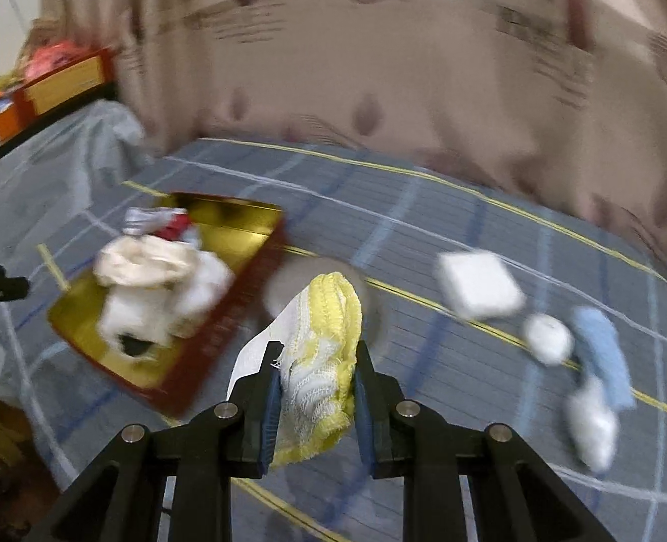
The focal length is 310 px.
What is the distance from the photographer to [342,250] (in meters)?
0.351

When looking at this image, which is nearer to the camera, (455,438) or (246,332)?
(455,438)

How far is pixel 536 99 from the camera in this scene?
31.4cm

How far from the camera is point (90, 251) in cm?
35.1

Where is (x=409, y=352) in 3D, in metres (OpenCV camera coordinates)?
(0.066, 0.069, 0.256)

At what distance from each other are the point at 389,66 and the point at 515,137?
0.712 ft

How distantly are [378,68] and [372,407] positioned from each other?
487 millimetres

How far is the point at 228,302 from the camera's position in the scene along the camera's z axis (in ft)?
0.818

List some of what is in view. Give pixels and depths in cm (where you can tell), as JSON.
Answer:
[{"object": "gold tray", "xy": [247, 223], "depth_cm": 36.4}, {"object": "white wad", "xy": [591, 425]}, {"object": "blue cloth", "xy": [601, 357]}, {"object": "white ball", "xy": [548, 338], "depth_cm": 22.7}, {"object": "white block", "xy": [477, 283], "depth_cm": 27.4}, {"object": "cream cloth", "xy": [151, 265], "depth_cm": 21.8}]

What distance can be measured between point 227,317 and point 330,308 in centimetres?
16.5

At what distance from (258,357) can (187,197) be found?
31.2cm

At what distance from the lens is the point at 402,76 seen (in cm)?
39.9

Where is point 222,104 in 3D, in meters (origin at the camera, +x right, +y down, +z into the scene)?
(-0.244, -0.375, 0.593)

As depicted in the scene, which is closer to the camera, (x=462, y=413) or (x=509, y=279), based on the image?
(x=462, y=413)

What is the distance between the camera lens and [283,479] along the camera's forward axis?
0.579 ft

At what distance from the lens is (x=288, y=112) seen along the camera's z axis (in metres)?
0.539

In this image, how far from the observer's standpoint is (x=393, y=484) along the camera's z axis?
174mm

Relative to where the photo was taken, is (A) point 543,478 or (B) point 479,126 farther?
(B) point 479,126
